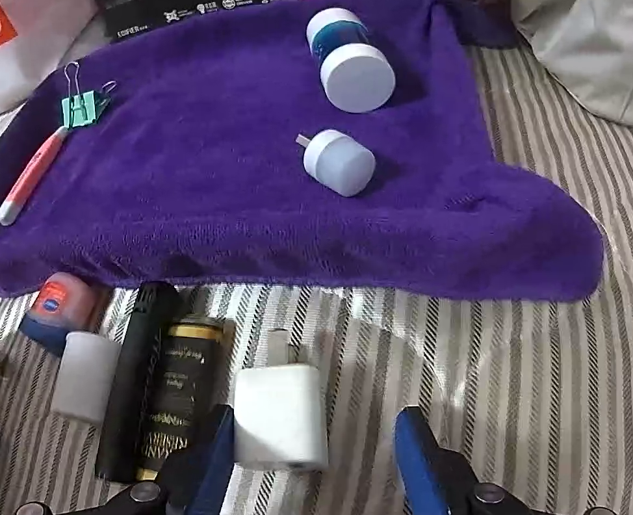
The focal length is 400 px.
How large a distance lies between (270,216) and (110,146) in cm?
17.4

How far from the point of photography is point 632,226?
14.5 centimetres

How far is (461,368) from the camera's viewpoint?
126mm

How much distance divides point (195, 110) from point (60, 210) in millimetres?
104

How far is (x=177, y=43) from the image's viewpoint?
0.26 m

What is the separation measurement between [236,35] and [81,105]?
0.13 metres

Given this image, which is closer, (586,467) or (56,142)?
(586,467)

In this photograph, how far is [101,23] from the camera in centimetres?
34.0

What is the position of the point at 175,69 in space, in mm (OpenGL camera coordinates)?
(-107, 148, -272)

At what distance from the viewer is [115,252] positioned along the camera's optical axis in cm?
14.0

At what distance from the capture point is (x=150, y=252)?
0.14m

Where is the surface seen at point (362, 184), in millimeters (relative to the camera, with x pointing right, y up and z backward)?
(19, 31, -164)

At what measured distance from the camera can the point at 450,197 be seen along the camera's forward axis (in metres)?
0.13

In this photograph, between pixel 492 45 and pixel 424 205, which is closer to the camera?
pixel 424 205

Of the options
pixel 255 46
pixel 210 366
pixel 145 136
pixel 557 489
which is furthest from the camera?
pixel 255 46

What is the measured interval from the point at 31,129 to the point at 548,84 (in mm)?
385

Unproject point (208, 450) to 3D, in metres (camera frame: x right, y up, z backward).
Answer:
(-0.026, -0.045, -0.084)

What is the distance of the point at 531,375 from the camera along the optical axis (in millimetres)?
120

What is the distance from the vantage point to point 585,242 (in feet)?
0.41

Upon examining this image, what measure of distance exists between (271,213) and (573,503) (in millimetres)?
139

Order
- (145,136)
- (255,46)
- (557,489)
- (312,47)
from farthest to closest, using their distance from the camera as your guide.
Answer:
1. (255,46)
2. (145,136)
3. (312,47)
4. (557,489)

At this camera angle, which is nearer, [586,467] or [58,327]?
[586,467]

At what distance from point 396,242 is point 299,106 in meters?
0.13
